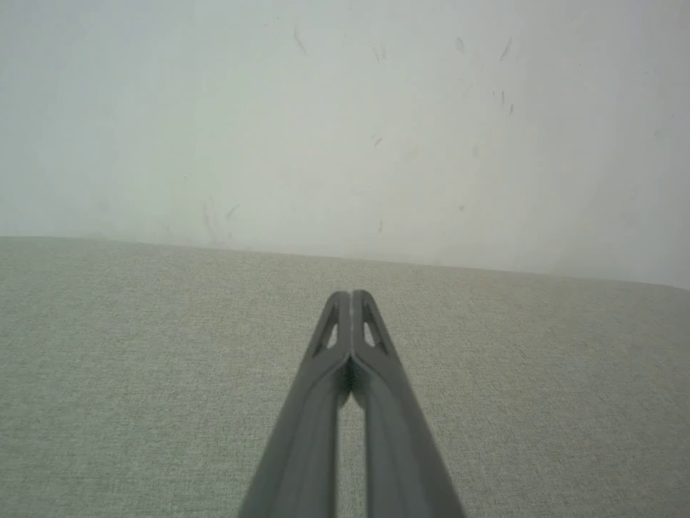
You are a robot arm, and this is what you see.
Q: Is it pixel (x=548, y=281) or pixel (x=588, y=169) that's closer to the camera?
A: pixel (x=548, y=281)
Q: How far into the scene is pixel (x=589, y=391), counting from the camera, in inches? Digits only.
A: 10.2
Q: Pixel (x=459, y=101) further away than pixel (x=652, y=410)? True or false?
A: true
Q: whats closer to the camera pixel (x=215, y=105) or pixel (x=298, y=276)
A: pixel (x=298, y=276)
